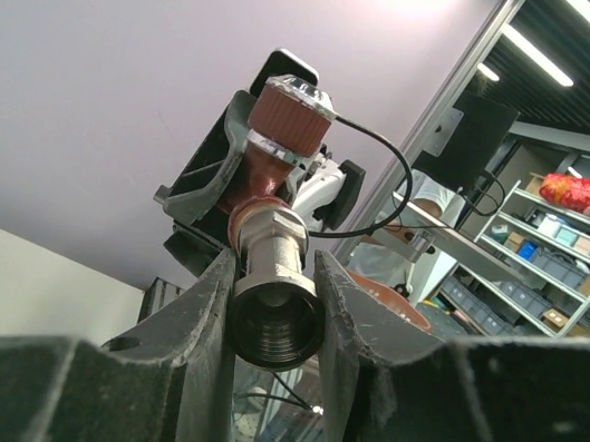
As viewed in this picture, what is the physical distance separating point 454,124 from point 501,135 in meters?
0.10

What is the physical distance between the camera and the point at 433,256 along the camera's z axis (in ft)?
3.69

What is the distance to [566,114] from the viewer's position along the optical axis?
4.69m

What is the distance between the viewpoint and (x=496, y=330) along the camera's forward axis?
410.2 centimetres

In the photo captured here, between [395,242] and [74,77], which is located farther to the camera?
[395,242]

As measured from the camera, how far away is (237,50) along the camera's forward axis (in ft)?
2.47

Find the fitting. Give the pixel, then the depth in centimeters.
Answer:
[274,296], 12.2 centimeters

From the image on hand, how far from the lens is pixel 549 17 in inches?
128.71

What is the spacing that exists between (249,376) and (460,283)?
163.86 inches

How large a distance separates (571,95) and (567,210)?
113.9 cm

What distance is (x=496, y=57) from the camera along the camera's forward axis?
440.3 centimetres

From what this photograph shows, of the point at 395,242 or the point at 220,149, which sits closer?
the point at 220,149

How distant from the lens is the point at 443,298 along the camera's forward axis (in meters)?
4.63

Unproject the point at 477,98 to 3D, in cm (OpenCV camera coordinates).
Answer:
(40.2, -27.0, 95.3)

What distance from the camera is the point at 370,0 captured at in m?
0.77

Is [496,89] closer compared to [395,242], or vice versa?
[395,242]

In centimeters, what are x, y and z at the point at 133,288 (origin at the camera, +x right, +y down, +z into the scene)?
(-30.1, 12.6, 80.1)

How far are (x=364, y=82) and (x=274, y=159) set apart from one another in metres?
0.68
